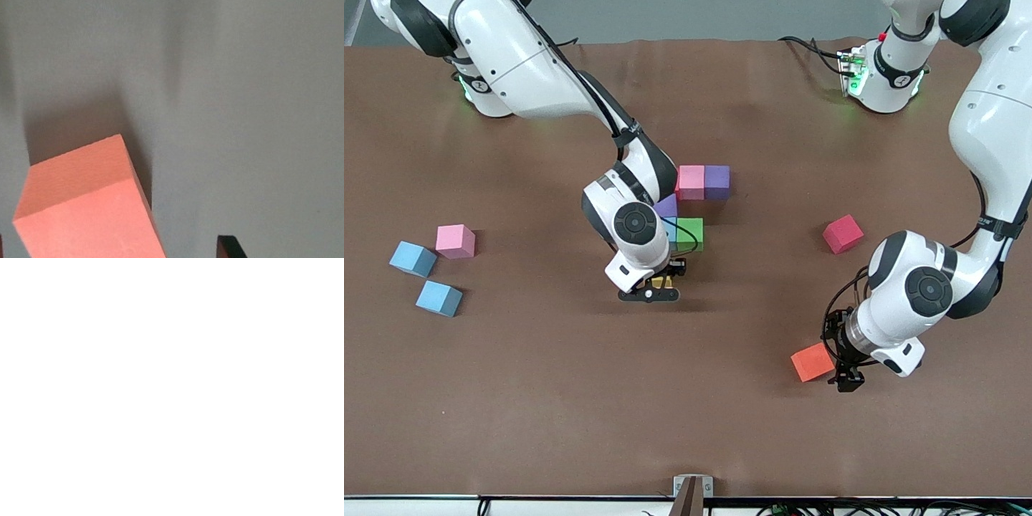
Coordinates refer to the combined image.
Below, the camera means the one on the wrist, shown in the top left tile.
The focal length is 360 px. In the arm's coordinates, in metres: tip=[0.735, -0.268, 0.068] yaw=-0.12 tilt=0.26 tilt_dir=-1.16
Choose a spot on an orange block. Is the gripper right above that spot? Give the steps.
Orange block: at (94, 226)
Spot straight below the gripper: (107, 240)
Error right in the image ~ -0.006 m
Error up in the image ~ 0.008 m
Image right, in the arm's axes = (cos(yaw), sin(yaw)) = (cos(-0.12), sin(-0.12)) = (0.993, -0.120)
Image up, in the arm's axes = (-sin(yaw), cos(yaw)) = (0.120, 0.993)
Move = error right * image right + error up * image up = -0.006 * (0.993, -0.120) + 0.008 * (0.120, 0.993) = (-0.005, 0.009) m
New position = tip + move = (0.735, -0.268) + (-0.005, 0.009) = (0.730, -0.259) m
Length of the move = sqrt((-0.005)**2 + 0.009**2) = 0.010 m
Lined up (within 0.02 m)? 0.010 < 0.02, so yes
